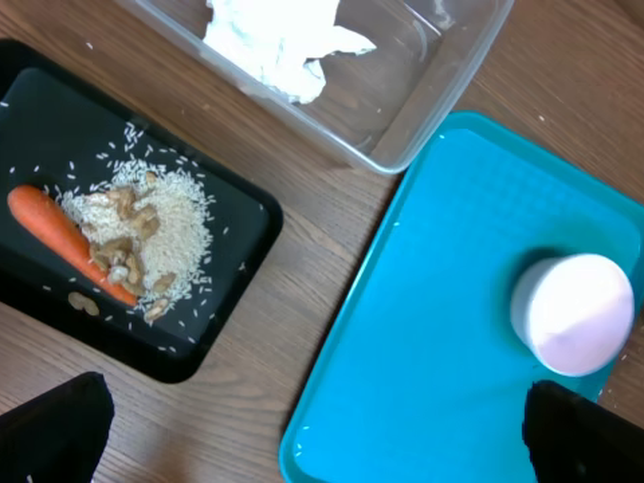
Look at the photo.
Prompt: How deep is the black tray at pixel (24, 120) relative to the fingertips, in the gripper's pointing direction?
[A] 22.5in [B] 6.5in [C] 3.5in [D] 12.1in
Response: [D] 12.1in

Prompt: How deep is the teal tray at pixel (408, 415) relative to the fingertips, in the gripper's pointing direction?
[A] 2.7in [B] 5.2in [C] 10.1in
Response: [C] 10.1in

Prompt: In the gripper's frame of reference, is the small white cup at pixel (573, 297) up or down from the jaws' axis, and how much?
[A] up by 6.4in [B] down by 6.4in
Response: [B] down by 6.4in

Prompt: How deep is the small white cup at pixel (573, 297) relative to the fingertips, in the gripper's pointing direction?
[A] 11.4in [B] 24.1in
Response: [A] 11.4in

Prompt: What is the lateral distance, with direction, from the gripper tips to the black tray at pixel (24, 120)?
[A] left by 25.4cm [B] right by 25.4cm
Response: [A] left by 25.4cm

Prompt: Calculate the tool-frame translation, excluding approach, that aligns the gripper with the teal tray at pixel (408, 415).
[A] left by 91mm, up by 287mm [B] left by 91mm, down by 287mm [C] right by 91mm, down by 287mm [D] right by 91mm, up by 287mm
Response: [C] right by 91mm, down by 287mm

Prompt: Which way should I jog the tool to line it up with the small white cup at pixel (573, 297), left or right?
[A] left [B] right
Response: [B] right

